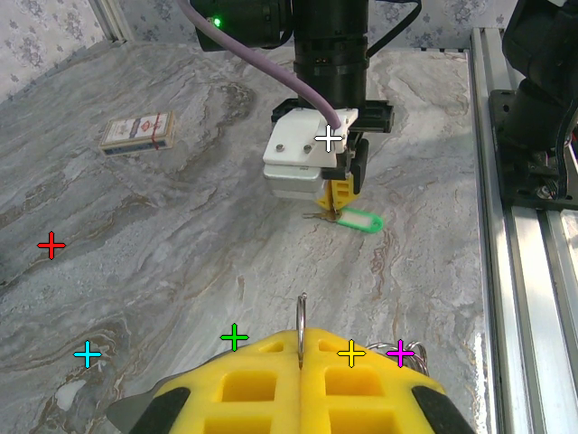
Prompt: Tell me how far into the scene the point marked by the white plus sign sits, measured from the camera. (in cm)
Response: 22.9 cm

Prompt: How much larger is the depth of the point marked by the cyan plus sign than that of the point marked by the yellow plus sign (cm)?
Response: 20.3 cm

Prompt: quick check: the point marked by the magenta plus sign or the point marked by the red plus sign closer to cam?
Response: The point marked by the magenta plus sign

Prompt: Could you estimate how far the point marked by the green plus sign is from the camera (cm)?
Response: 27.8 cm

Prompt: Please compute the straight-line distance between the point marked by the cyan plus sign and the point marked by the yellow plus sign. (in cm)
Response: 28.1 cm

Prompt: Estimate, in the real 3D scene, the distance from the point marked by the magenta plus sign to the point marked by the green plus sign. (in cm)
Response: 12.6 cm

